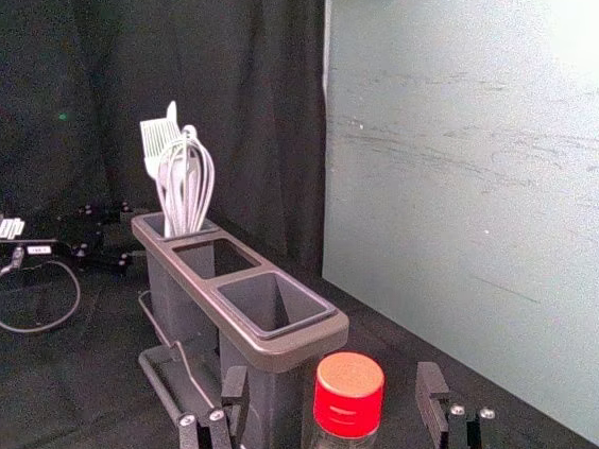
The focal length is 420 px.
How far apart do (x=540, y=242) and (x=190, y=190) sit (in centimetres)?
55.6

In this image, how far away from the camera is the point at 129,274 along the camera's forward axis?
0.613m

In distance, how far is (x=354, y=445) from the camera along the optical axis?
0.575 ft

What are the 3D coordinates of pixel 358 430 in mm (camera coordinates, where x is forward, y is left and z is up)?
(173, -24, -86)

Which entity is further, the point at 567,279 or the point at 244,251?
the point at 567,279

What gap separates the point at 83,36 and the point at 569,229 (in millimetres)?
887

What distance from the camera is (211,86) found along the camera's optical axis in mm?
907

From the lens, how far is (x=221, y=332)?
0.267 metres

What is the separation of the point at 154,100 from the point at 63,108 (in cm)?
17.2

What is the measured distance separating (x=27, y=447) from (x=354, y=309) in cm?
36.8

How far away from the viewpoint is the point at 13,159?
0.774 meters

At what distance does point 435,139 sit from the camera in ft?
2.501

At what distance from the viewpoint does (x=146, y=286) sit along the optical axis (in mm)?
585

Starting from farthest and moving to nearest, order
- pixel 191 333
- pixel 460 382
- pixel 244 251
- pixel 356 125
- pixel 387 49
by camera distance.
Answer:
pixel 356 125 → pixel 387 49 → pixel 460 382 → pixel 191 333 → pixel 244 251

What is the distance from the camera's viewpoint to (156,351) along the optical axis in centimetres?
42.9

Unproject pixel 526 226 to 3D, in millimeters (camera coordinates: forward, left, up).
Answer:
(661, -362, -4)

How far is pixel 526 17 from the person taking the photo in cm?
60.1

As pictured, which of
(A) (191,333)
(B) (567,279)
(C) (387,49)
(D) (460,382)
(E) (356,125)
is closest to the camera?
(A) (191,333)

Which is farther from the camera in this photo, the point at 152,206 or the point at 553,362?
the point at 152,206

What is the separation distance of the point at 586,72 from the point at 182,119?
0.735 m

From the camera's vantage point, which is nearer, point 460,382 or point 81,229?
point 460,382

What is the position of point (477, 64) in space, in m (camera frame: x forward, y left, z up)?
(0.674, -0.290, 0.262)

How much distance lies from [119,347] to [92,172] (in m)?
0.520
